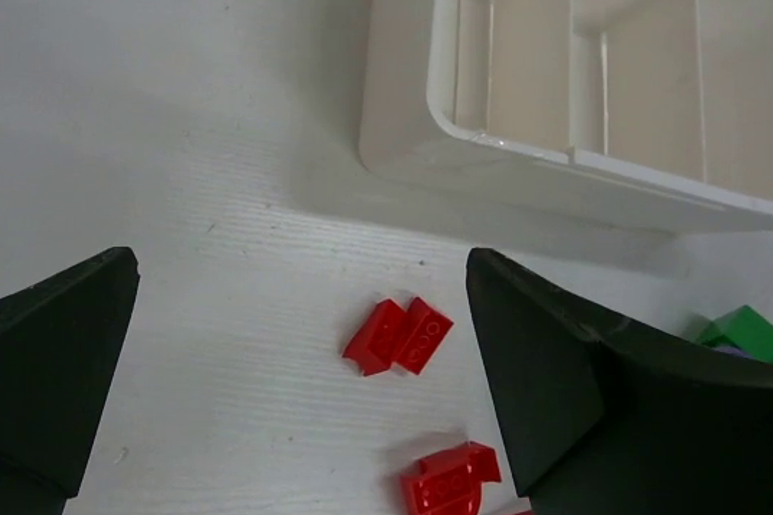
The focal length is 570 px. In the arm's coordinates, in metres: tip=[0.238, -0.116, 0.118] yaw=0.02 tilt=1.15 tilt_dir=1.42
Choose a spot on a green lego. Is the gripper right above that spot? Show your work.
Green lego: at (746, 331)
Spot straight below the gripper: (227, 289)
Offset right in the image ≈ 0.300 m
Offset up in the image ≈ -0.021 m
Image right, in the arm's axes = (cos(yaw), sin(yaw)) = (cos(0.02), sin(0.02)) = (1.000, 0.020)
Image up, in the arm's axes = (-sin(yaw), cos(yaw)) = (-0.020, 1.000)
Move = offset right × image right + offset up × image up = 0.300 × (1.000, 0.020) + (-0.021) × (-0.020, 1.000) = (0.300, -0.015) m
Goal = tip + move = (0.238, -0.116) + (0.300, -0.015) = (0.538, -0.131) m
Distance to move = √(0.300² + (-0.015)²) = 0.300 m
Lined up (within 0.02 m)? 0.300 ≥ 0.02, so no
